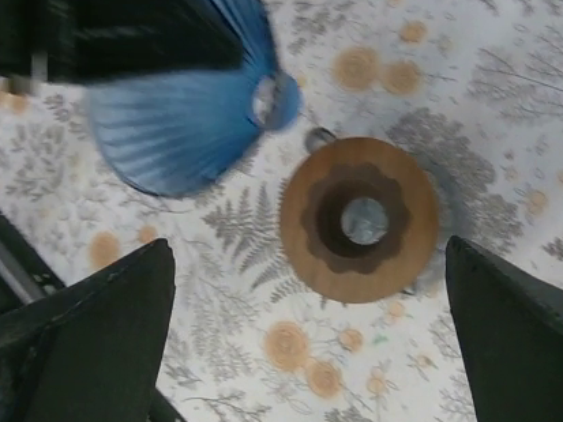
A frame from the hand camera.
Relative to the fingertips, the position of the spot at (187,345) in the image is lower.
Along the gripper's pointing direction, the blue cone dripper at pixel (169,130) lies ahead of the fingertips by 0.08 meters.
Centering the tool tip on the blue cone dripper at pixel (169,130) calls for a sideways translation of 0.06 meters to the left.
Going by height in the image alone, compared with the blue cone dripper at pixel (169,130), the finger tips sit lower.
